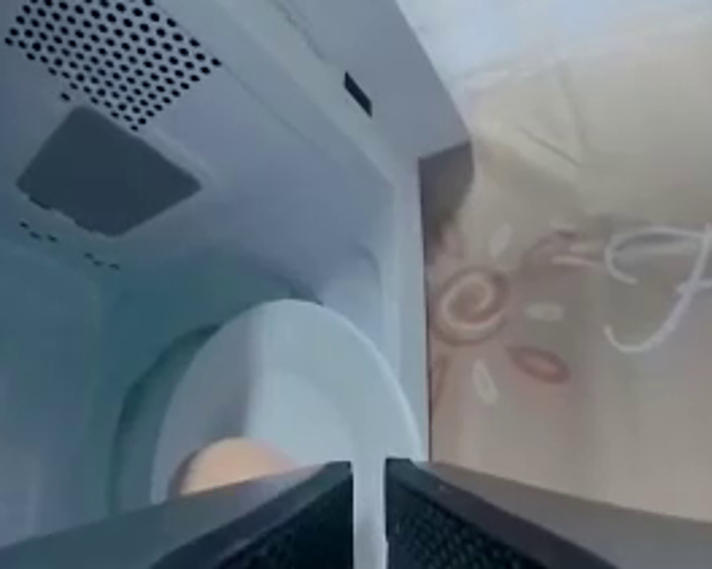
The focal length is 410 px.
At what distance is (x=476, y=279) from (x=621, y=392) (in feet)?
0.269

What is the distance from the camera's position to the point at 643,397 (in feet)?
0.438

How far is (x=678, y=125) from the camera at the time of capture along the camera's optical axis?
0.155 m

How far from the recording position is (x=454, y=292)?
19.4 centimetres

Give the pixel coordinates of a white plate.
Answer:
[287,397]

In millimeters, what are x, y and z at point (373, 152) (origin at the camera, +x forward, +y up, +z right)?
(168, 57, 7)

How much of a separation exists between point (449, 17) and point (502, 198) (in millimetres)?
180

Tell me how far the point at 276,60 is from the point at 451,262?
4.92 inches

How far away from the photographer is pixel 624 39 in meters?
0.184

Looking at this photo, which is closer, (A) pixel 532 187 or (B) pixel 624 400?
(B) pixel 624 400

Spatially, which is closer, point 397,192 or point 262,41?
point 262,41

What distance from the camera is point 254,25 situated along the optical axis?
116 mm

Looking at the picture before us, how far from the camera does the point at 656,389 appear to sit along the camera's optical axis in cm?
13.2

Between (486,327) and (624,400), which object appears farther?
(486,327)

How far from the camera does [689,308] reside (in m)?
0.133

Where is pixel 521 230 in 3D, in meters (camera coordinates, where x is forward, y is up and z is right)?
(0.185, 0.026, 0.079)

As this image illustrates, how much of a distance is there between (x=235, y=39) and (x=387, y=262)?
10.3 cm

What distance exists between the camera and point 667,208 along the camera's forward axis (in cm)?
14.9
